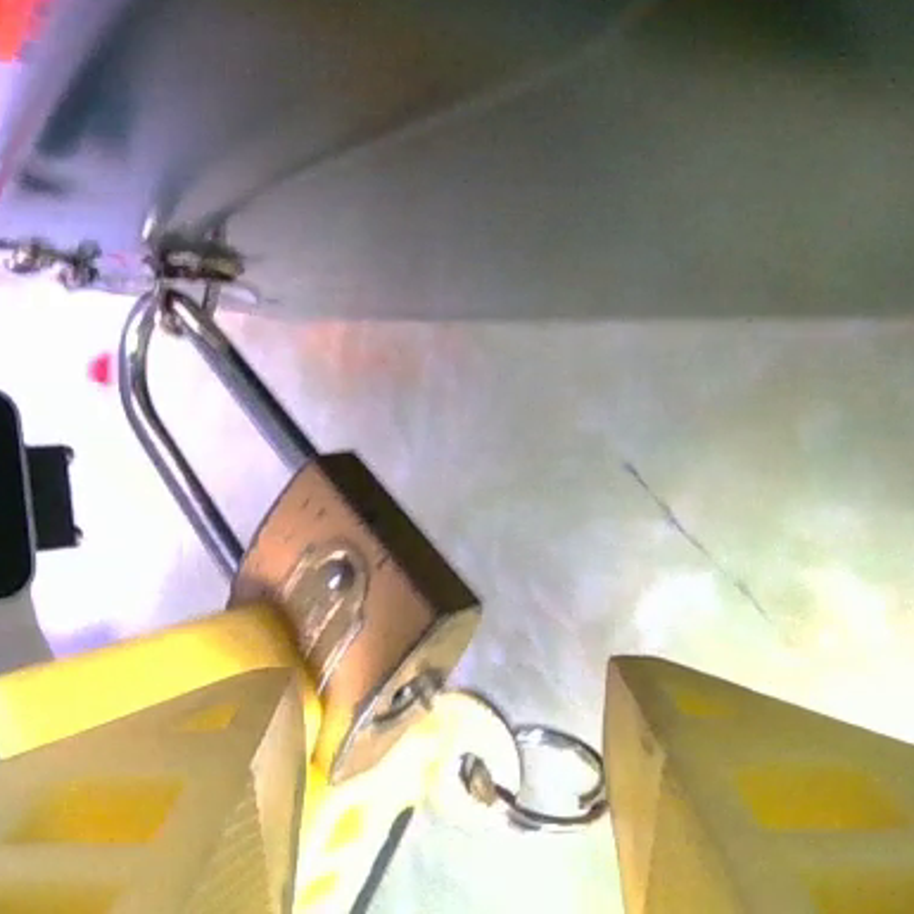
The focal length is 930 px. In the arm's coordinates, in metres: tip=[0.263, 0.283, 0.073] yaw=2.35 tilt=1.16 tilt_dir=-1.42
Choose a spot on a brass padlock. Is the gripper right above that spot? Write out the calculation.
Brass padlock: pixel (347, 594)
Going straight down, the gripper lands at: (869, 642)
Gap right in the picture ≈ -0.012 m
Gap up in the picture ≈ 0.011 m
Picture right, in the arm's axes = (cos(yaw), sin(yaw)) = (cos(2.35), sin(2.35)) = (-0.703, 0.711)
Picture up, in the arm's axes = (-sin(yaw), cos(yaw)) = (-0.711, -0.703)
Move = gap right × picture right + gap up × picture up = -0.012 × (-0.703, 0.711) + 0.011 × (-0.711, -0.703) = (0.001, -0.016) m
New position = tip + move = (0.263, 0.283) + (0.001, -0.016) = (0.264, 0.267) m
Length of the move = √(0.001² + (-0.016)²) = 0.016 m
Lined up (within 0.02 m)? 0.016 < 0.02, so yes
